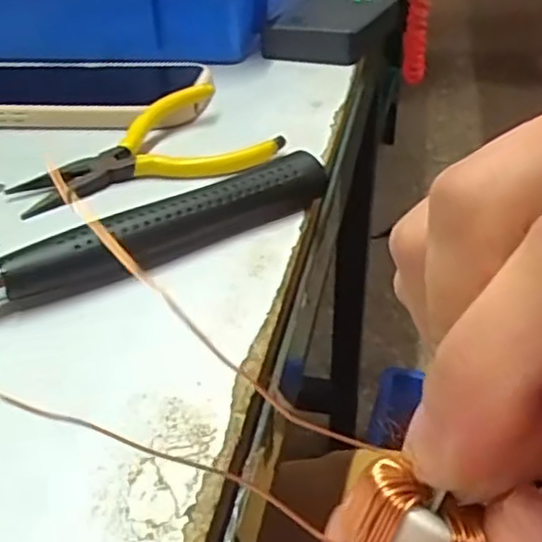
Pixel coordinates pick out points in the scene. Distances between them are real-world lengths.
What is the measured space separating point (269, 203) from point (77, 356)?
97 mm

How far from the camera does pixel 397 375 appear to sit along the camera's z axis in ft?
3.395

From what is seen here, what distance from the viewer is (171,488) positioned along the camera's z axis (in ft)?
0.537

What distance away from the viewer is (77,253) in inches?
8.78

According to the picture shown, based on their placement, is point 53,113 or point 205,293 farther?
point 53,113

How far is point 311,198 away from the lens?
27.6 centimetres

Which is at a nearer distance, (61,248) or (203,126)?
(61,248)

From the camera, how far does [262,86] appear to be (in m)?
0.408

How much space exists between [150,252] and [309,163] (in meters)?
0.080

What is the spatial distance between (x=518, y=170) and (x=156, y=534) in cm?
11.0

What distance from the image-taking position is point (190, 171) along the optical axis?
30.1cm

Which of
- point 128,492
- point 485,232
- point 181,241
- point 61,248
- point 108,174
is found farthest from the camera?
point 108,174

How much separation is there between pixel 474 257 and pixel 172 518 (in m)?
0.095

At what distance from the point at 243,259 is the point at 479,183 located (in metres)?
0.144

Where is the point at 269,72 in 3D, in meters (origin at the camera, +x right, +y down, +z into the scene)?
(-0.001, -0.128, 0.424)

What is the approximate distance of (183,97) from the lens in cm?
34.6

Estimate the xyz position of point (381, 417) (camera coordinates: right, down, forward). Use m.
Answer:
(0.160, 0.213, 0.989)

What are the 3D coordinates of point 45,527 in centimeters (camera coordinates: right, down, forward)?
(-5.3, 6.0, 15.5)

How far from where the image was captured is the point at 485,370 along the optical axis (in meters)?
0.100

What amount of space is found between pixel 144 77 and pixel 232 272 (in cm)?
21.7

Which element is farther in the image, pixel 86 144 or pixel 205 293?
pixel 86 144

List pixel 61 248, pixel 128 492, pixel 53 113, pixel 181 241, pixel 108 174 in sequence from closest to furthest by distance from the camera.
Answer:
pixel 128 492
pixel 61 248
pixel 181 241
pixel 108 174
pixel 53 113

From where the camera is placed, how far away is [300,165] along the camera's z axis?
0.897ft
